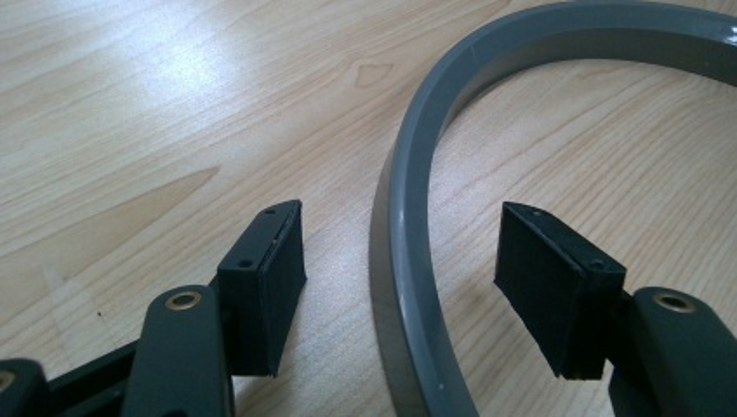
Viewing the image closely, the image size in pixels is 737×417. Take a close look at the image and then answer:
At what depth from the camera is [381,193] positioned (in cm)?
11.4

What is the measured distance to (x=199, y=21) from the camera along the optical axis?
161 mm

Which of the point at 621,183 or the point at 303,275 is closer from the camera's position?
the point at 303,275

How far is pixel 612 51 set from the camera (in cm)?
17.8

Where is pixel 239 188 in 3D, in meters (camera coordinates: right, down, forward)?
(-0.042, -0.006, 0.121)

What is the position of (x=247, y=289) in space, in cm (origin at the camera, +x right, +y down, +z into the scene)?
(-2.1, 1.4, 6.7)

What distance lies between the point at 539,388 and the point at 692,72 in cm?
18.1

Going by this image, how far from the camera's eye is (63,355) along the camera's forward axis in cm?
9.1

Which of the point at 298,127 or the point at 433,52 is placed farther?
the point at 433,52

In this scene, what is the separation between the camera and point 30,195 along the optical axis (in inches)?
4.39

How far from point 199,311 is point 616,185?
0.478 feet

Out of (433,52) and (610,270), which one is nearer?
(610,270)

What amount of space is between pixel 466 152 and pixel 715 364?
0.099m

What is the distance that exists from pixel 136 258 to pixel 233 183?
0.035 m

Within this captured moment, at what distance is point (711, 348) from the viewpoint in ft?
0.178

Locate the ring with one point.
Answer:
(409, 235)

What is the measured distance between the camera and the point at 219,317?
0.064 metres

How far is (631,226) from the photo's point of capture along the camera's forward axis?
0.430 feet
